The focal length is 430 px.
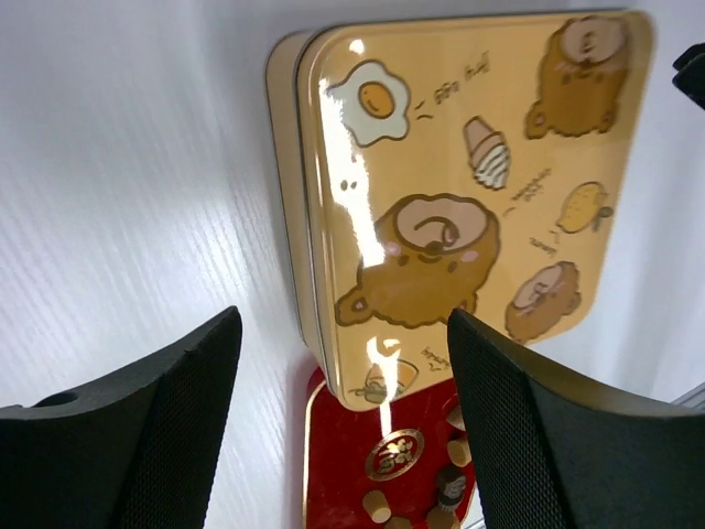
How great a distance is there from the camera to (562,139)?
21.4 centimetres

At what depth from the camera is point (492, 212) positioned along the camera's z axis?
21.4cm

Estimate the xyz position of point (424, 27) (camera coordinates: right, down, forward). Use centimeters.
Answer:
(2.7, -9.2, 16.6)

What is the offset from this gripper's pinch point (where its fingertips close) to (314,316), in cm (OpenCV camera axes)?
(-1.7, 0.7, 7.2)

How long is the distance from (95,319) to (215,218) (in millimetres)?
77

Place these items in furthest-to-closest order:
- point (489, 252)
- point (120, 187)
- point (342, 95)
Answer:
point (489, 252) → point (120, 187) → point (342, 95)

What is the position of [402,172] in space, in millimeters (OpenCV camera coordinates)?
(21, -40, 185)

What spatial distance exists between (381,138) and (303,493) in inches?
9.84

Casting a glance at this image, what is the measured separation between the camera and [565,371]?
0.09 m

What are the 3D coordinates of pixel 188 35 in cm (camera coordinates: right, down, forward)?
(-7.0, -9.8, 18.3)

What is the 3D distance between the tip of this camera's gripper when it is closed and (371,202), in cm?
5.9

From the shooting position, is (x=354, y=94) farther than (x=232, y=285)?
No

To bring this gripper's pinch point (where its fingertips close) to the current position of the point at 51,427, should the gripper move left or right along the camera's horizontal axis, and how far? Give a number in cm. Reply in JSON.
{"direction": "left", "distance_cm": 3.5}

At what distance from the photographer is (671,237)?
0.40 meters

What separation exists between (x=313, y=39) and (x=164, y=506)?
0.512 ft

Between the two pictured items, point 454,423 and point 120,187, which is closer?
point 120,187

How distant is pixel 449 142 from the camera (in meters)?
0.19

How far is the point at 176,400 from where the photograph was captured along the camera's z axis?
3.64 inches

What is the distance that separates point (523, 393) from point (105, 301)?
7.90 inches

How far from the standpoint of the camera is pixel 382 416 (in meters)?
0.33

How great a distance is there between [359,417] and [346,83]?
23.9 cm

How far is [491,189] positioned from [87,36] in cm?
18.4

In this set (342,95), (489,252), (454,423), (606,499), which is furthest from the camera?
(454,423)

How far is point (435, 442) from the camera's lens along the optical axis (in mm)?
371

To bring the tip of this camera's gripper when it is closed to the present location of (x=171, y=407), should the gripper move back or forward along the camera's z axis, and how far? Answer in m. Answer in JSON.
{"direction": "back", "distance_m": 0.059}

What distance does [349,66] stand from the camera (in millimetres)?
158

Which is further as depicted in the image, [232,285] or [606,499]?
[232,285]
